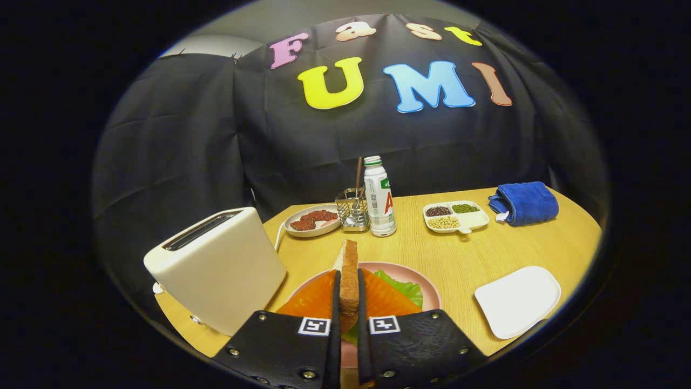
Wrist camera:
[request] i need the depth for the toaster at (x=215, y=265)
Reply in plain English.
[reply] The toaster at (x=215, y=265) lies at roughly 0.152 m from the camera.
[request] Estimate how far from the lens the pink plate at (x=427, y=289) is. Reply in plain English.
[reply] In this image, the depth of the pink plate at (x=427, y=289) is roughly 0.199 m.
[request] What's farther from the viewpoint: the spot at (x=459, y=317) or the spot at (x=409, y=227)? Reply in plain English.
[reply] Between the spot at (x=409, y=227) and the spot at (x=459, y=317), the one that lies farther from the camera is the spot at (x=409, y=227).
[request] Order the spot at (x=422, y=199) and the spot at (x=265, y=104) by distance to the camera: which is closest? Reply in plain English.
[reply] Of the spot at (x=422, y=199) and the spot at (x=265, y=104), the camera is closer to the spot at (x=422, y=199).
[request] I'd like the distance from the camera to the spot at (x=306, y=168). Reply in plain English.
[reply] The spot at (x=306, y=168) sits 0.790 m from the camera.
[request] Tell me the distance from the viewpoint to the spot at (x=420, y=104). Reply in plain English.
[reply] From where the picture was taken, the spot at (x=420, y=104) is about 0.590 m away.
